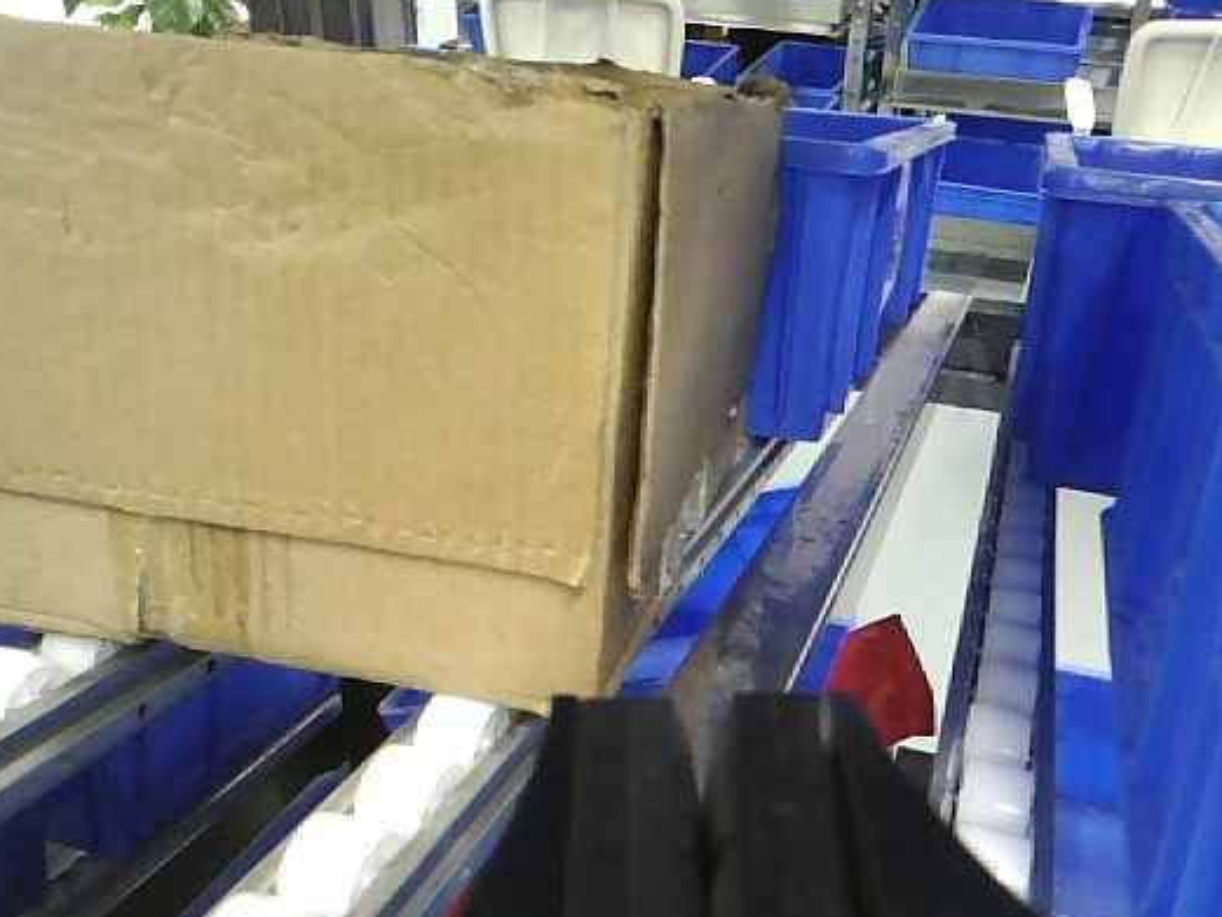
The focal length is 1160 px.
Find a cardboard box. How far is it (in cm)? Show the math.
Location: (352, 350)
Edge pixels: (305, 666), (368, 52)
Span in pixels = √((368 - 305)² + (666 - 52)²) = 617 px
Physical span ≈ 20.5 cm
Depth = focal length × physical span / span in pixels = 1160 × 20.5 / 617 = 38.5 cm
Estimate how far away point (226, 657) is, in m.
0.466
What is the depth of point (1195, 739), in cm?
30.4
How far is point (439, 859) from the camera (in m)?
0.355
